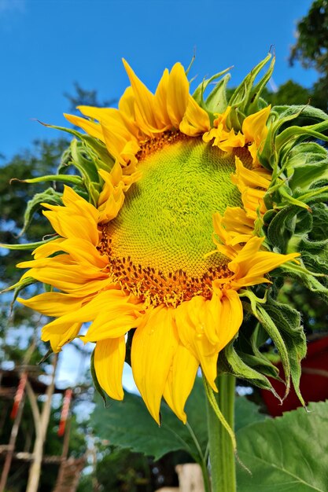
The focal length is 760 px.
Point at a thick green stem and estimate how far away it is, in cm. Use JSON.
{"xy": [222, 435], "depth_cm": 70.4}
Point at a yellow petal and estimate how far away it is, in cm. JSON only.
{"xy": [153, 356], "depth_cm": 63.0}
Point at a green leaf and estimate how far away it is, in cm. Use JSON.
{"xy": [171, 429], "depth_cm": 87.2}
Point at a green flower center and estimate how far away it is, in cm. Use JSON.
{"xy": [172, 220], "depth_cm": 69.4}
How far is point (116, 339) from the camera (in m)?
0.655
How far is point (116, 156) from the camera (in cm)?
74.5
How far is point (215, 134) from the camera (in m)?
0.708
